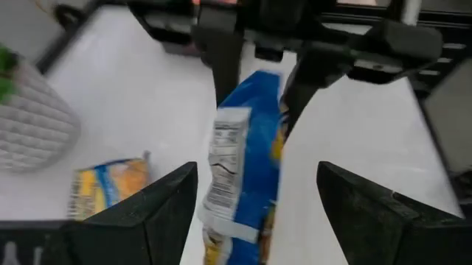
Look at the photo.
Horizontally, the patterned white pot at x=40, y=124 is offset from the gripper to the left.
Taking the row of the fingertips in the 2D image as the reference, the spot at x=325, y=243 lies below it.
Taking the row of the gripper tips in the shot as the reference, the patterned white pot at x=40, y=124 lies above it.
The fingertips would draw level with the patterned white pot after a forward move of 20 centimeters.
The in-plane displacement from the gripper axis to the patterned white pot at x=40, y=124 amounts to 28 centimeters to the left and 4 centimeters down.
